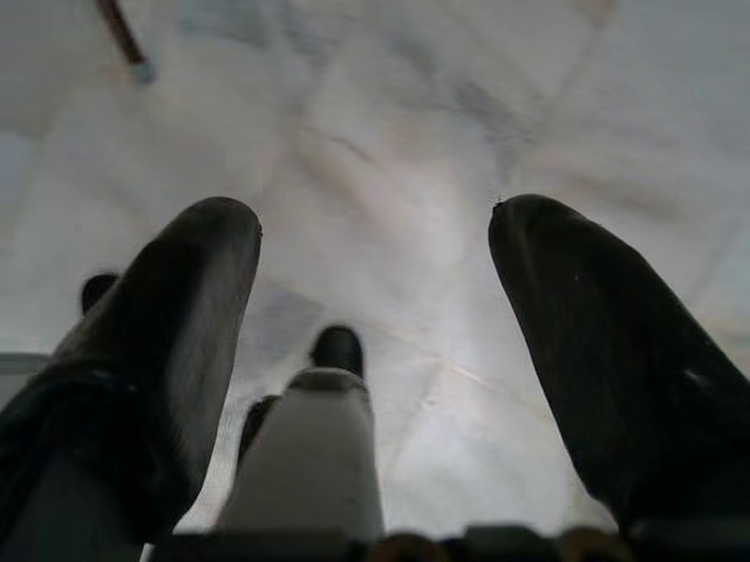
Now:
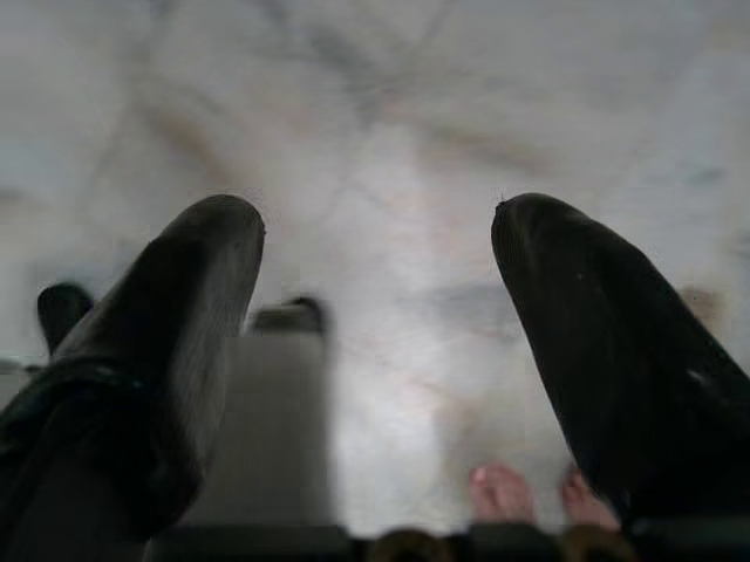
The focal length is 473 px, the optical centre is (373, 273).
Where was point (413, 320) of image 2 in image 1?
hidden
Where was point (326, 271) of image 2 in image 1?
[463, 312]
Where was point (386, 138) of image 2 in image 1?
[523, 186]
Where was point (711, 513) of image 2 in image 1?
on the gripper
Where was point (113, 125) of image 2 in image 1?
[266, 171]
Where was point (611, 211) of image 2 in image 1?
[733, 256]
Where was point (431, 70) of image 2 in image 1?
[567, 121]
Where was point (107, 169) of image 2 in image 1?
[259, 212]
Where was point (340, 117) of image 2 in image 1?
[481, 165]
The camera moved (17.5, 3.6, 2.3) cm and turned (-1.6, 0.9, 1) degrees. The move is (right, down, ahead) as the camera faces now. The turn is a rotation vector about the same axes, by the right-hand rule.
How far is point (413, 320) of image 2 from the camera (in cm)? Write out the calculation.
Match in image 1: hidden, so can't triangulate
Depth by eye ≈ 63.3 cm
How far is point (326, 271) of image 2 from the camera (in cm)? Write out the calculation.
Match in image 1: (463, 312)
Lens distortion: small
Corrected for the turn = (463, 312) rotated by (1.6, -0.9, -1) degrees = (456, 297)
Parallax in x = 456 - 326 = 130 px
Pixels from centre = 456 - 373 = 83 px
Depth = (focal length × move right - pixels from centre × move ahead) / parallax = (473 × 17.5 - 83 × 2.3) / 130 = (8277.5 - 190.9) / 130 = 8086.6 / 130 = 62.2 cm
